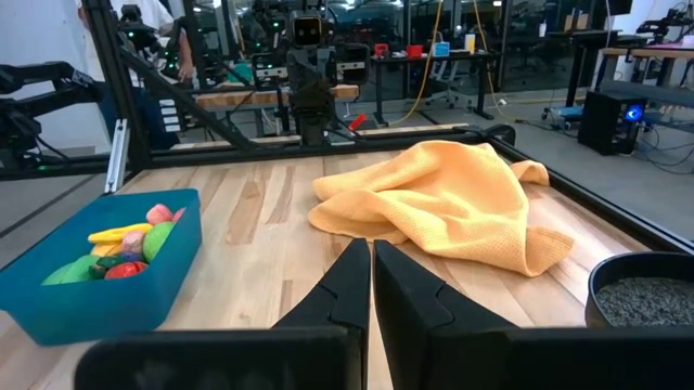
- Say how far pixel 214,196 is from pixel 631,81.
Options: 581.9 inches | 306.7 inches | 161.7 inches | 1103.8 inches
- 161.7 inches
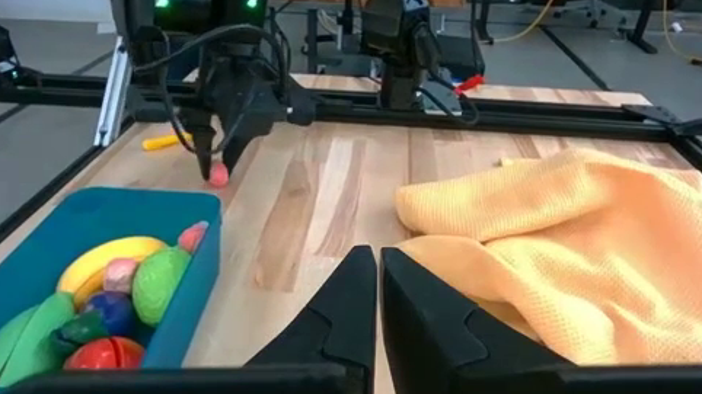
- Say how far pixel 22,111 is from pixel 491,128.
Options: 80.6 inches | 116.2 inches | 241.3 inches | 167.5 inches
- 116.2 inches
